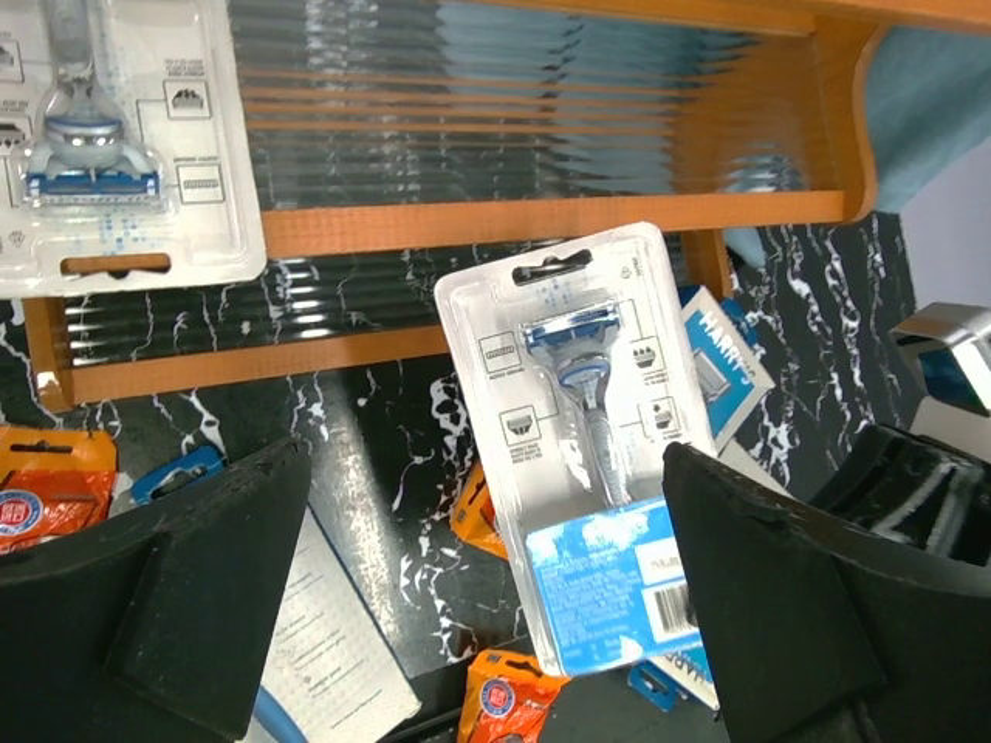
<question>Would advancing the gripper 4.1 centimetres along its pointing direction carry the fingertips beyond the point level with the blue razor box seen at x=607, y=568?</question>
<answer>yes</answer>
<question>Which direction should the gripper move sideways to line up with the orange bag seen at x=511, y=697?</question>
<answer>right</answer>
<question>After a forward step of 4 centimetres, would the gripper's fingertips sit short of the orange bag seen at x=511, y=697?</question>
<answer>no</answer>
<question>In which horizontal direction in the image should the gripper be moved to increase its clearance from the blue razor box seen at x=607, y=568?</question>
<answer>left</answer>
